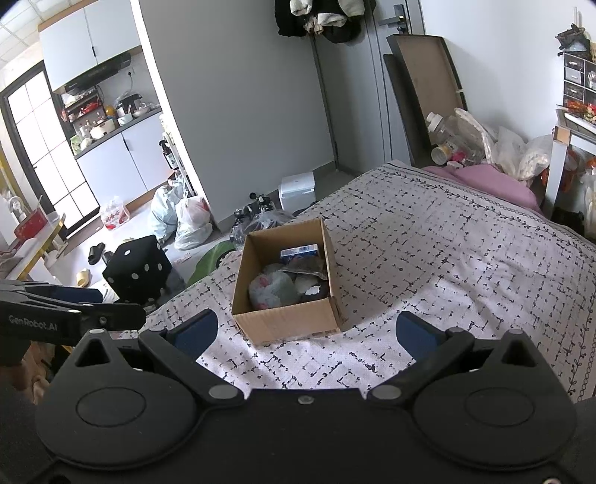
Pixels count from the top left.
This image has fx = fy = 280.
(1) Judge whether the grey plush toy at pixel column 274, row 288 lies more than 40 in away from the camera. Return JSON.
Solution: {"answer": false}
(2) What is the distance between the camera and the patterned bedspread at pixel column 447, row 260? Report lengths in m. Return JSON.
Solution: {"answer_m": 0.486}
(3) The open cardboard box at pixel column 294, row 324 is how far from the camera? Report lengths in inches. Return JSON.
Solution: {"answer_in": 15.9}
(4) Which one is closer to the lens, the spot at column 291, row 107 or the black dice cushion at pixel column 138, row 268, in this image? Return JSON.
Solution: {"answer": "black dice cushion at pixel column 138, row 268"}
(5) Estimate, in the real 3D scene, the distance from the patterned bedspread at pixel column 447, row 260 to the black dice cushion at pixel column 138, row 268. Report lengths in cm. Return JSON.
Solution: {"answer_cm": 126.4}
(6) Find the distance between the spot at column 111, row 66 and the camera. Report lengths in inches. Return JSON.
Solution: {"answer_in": 65.4}
